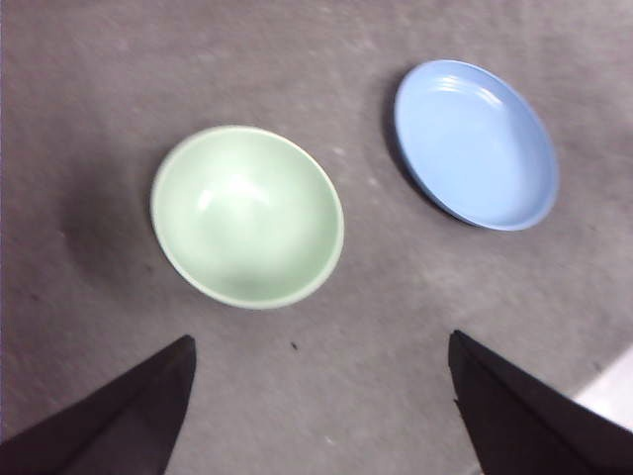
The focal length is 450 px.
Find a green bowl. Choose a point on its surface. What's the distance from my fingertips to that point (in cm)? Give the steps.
Where the fingertips would meet: at (327, 346), depth ≈ 12.3 cm
Green bowl: at (247, 212), depth ≈ 36.9 cm
Ahead = object depth − fingertip depth = 36.9 − 12.3 = 24.6 cm
Right of the fingertips ≈ -6.4 cm
Down from the fingertips ≈ -5.1 cm
Straight-line distance = √(ahead² + right² + down²) = √(24.6² + (-6.4)² + (-5.1)²) = 25.9 cm
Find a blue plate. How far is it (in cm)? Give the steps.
Pixel: (478, 148)
Edge pixels: (406, 76), (544, 215)
Apparent span = √((544 − 406)² + (215 − 76)²) = 196 px
Real span ≈ 20.5 cm
Depth = focal length × real span ÷ apparent span = 450 × 20.5 ÷ 196 = 47.1 cm
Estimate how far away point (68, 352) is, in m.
0.299
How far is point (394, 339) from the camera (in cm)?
38.7
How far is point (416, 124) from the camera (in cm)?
47.6
